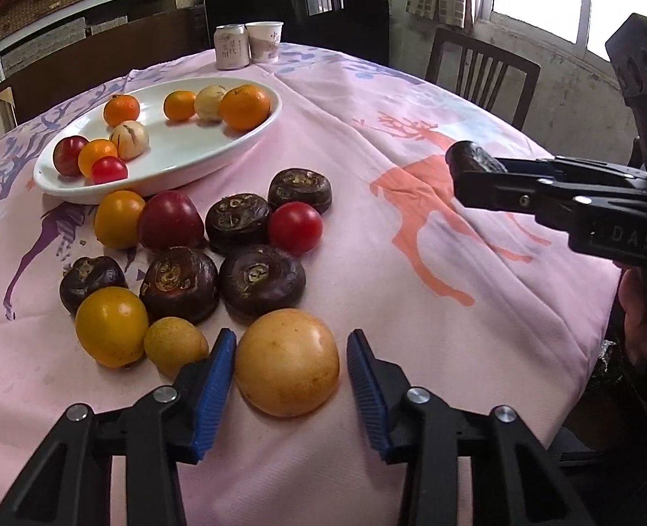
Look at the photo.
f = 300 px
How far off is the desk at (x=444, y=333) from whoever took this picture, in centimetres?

Looks like 13.5 cm.

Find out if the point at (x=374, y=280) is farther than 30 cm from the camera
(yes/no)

no

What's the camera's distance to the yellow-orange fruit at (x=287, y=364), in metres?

Its depth is about 0.101 m.

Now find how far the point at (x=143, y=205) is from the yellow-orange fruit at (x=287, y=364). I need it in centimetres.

The distance is about 13.3 cm.

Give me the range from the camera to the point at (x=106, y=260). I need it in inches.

Estimated at 5.4 in.

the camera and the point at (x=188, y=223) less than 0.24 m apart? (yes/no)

yes

